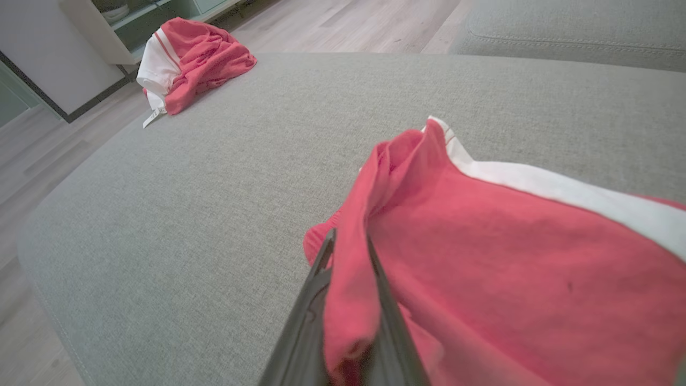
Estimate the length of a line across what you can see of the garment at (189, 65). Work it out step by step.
Real span ≈ 11.8 cm
Opposite edges: (164, 23), (205, 91)
Span in pixels = √((205 − 164)² + (91 − 23)²) = 79 px
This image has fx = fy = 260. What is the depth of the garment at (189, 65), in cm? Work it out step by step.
Distance = focal length × real span / span in pixels = 260 × 11.8 / 79 = 38.8 cm
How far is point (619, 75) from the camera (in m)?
0.224
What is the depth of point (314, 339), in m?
0.061
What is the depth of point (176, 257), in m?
0.218
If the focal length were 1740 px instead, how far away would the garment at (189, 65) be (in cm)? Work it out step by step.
Distance = focal length × real span / span in pixels = 1740 × 11.8 / 79 = 259.9 cm
